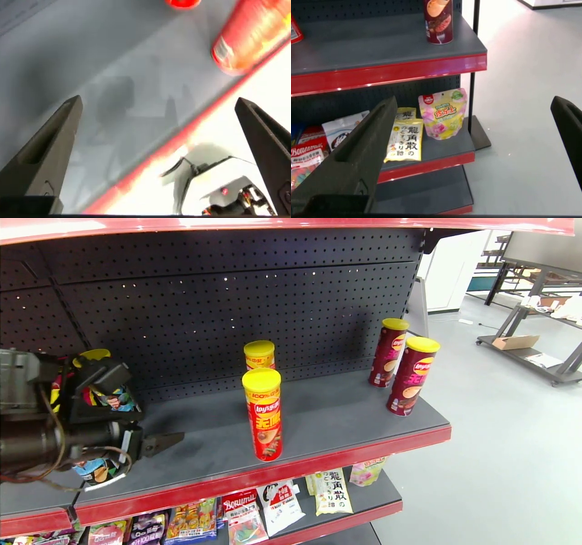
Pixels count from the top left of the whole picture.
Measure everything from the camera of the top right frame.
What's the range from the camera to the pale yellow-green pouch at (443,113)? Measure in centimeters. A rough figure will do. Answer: 75 cm
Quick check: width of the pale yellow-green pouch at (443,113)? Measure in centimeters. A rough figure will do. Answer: 17 cm
